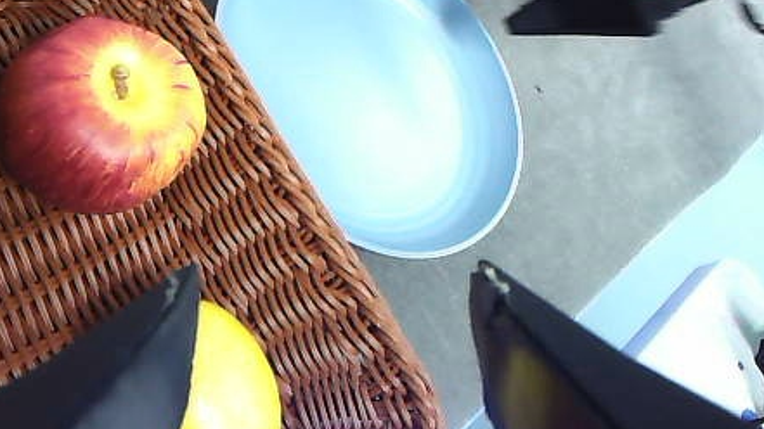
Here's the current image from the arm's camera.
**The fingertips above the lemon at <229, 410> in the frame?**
Yes

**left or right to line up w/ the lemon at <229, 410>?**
Left

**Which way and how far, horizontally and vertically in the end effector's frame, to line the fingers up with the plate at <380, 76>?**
2.6 centimetres right and 6.2 centimetres down

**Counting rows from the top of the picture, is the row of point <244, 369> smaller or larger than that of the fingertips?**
Larger

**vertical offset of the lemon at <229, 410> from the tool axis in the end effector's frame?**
0.3 centimetres down

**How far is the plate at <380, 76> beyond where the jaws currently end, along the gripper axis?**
33.5 centimetres

